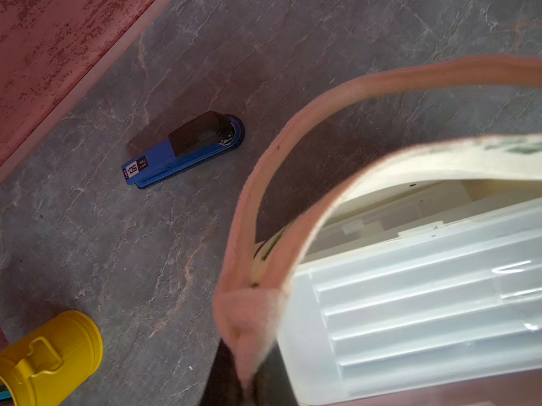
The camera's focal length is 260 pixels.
- Estimate the actual length of the blue stapler.
- 6.1 inches
